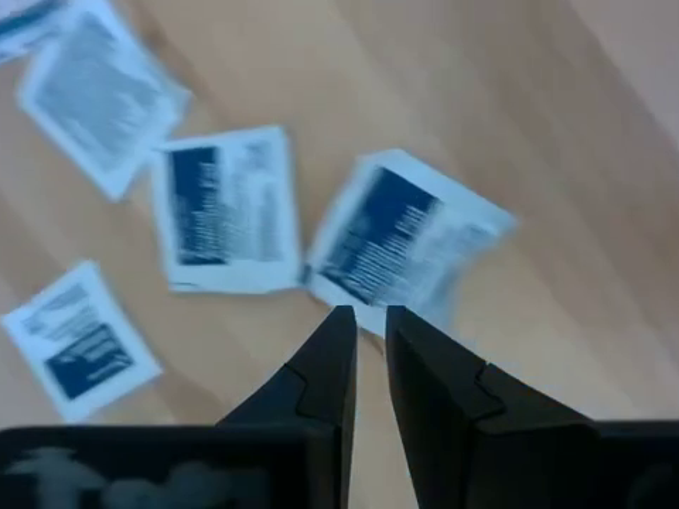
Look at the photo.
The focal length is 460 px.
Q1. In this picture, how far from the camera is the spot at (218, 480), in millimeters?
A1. Close to 36 mm.

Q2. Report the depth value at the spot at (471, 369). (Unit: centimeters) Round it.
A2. Maybe 8 cm.

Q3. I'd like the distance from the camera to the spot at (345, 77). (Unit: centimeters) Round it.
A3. It's roughly 13 cm from the lens.

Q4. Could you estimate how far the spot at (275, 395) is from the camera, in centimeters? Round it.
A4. The camera is 7 cm from the spot at (275, 395).

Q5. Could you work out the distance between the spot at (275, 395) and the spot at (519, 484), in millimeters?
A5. About 33 mm apart.

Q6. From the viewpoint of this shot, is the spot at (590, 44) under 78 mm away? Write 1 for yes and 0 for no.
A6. 0

